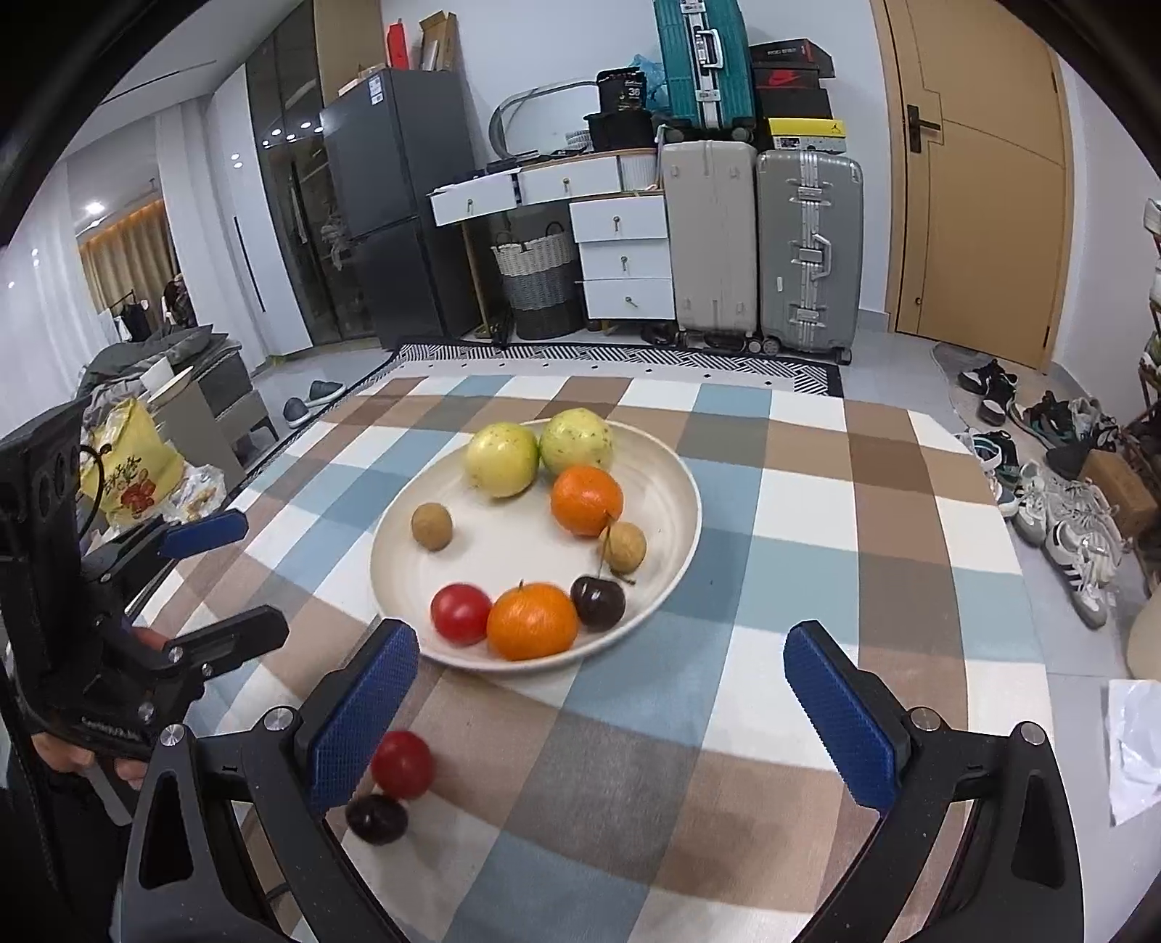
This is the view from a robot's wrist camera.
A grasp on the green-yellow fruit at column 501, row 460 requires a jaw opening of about 5.0 cm.
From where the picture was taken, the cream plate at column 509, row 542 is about 28.5 cm away.
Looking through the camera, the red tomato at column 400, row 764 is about 15.5 cm away.
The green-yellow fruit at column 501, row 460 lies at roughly 29.1 cm from the camera.
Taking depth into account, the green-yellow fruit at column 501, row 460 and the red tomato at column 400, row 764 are 19.7 cm apart.
